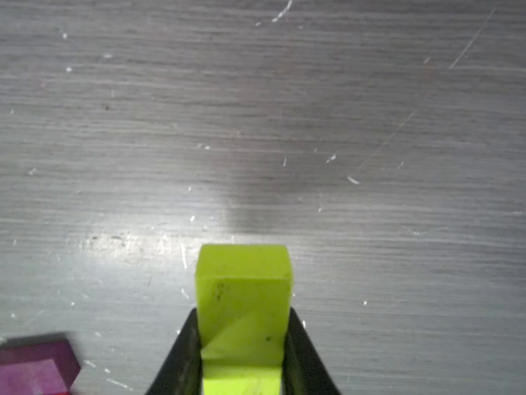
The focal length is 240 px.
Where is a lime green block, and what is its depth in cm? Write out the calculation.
Position in the image: (244, 276)
Edges: (198, 319), (288, 319)
Size in the image = 288 − 198 = 90 px
True size ≈ 3.0 cm
Depth = focal length × true size / size in the image = 240 × 3.0 / 90 = 8.0 cm
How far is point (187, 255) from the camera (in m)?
0.15
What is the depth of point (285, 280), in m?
0.08
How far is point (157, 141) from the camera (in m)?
0.13
